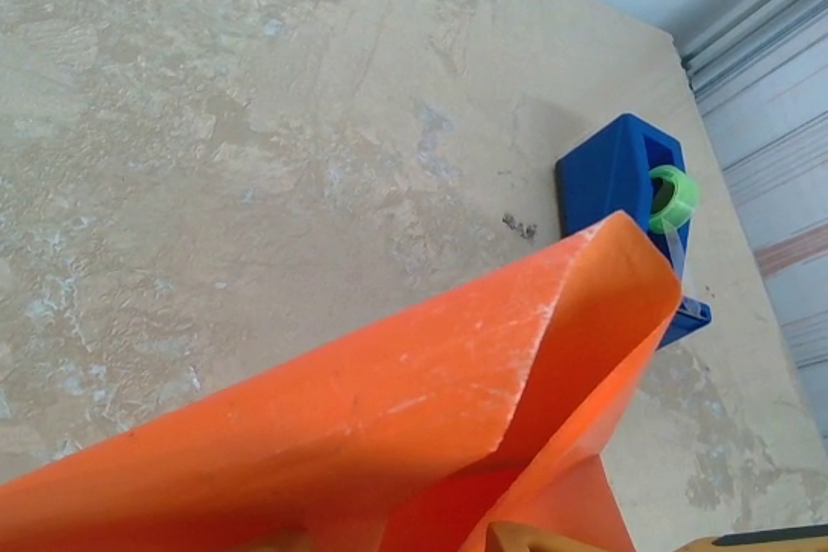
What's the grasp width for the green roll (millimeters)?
29 mm
